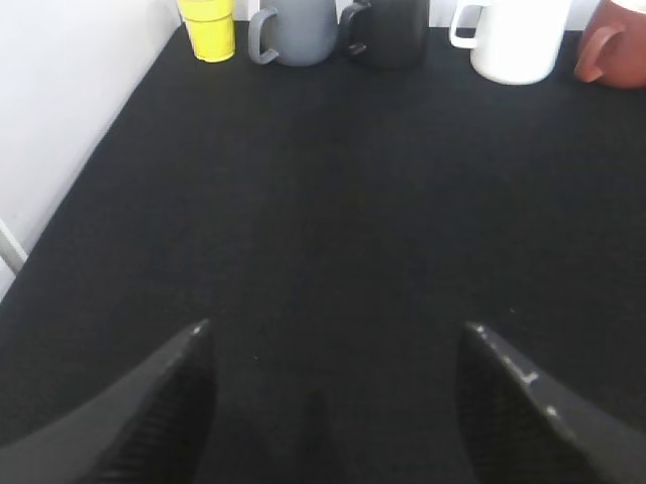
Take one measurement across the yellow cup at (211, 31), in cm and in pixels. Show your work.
Physical size ≈ 5.0 cm
Edges: (188, 31), (234, 31)
Size in pixels = 234 - 188 = 46 px
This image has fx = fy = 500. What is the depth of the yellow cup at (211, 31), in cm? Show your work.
Distance = focal length × physical size / size in pixels = 500 × 5.0 / 46 = 54.3 cm
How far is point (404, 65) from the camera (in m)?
0.539
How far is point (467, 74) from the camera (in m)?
0.531
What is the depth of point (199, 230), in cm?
37.9
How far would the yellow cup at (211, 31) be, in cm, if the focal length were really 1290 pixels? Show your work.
Distance = focal length × physical size / size in pixels = 1290 × 5.0 / 46 = 140.2 cm
